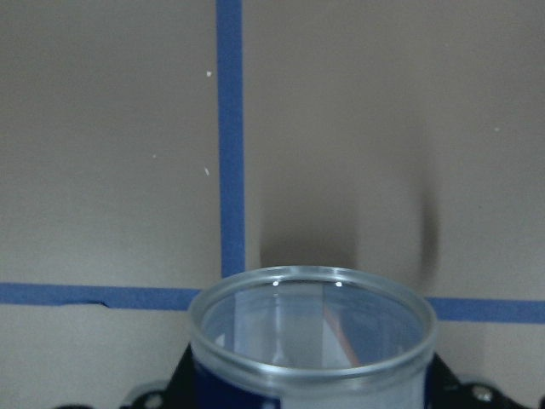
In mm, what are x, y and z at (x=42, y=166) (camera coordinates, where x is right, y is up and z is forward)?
(-98, 17, 167)

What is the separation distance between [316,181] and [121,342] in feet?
0.362

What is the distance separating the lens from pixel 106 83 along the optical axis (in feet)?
0.530

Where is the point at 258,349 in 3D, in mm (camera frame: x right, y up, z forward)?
(-6, -58, 160)

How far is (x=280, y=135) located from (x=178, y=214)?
0.176 feet

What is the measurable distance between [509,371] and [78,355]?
18.6 centimetres

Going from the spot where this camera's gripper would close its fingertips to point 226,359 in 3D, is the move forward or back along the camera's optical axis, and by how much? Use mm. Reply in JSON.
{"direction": "back", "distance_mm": 35}

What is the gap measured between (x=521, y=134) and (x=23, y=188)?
0.675ft

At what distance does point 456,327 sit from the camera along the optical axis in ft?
0.539

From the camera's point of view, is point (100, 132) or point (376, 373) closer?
point (376, 373)

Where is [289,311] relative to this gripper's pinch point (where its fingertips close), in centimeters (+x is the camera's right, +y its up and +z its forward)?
(-0.6, 1.5, 0.2)

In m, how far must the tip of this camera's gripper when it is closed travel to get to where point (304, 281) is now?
0.027

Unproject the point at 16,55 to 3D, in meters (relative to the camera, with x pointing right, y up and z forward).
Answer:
(-0.106, 0.062, 0.162)

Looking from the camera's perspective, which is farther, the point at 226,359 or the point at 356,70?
the point at 356,70

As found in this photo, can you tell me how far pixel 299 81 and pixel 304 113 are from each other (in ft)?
0.042

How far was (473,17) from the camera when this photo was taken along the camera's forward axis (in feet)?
0.492

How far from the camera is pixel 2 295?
17.4 cm

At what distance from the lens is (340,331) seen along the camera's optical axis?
160 millimetres

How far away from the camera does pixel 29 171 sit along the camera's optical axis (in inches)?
6.59

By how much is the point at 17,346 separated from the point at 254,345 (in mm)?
109

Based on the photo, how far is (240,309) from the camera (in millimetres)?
161

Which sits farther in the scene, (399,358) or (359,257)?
(359,257)

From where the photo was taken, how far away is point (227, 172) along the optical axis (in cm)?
16.3

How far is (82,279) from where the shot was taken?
171mm

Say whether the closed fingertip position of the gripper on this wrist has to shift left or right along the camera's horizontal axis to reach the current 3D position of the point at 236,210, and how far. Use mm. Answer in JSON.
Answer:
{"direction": "left", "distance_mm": 28}
